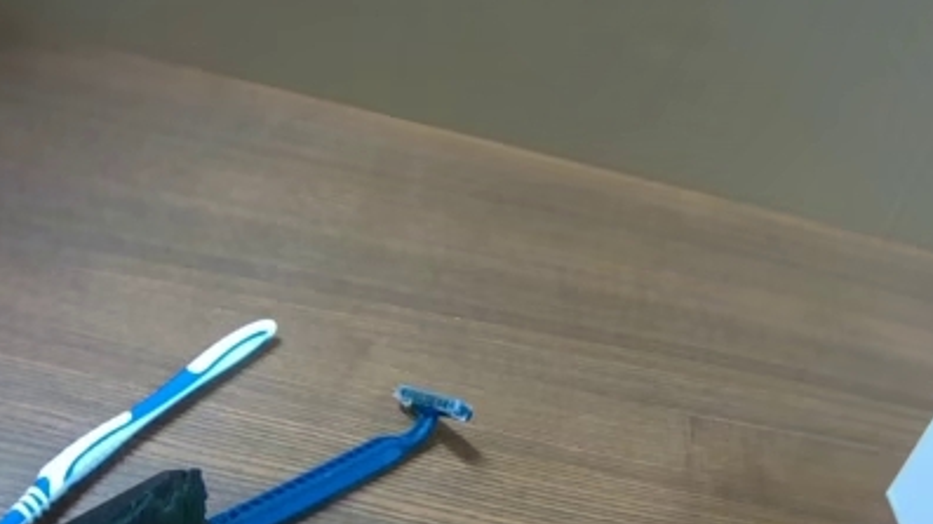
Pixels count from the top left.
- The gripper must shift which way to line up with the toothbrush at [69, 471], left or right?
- left
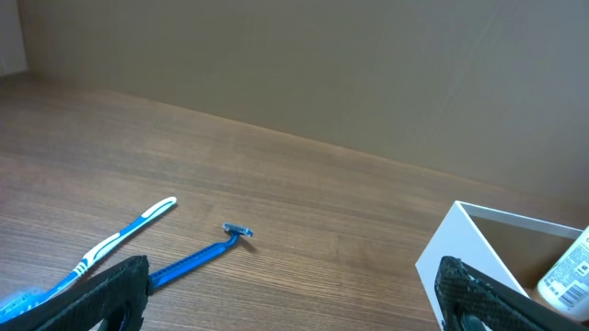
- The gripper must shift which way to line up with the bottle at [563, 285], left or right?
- right
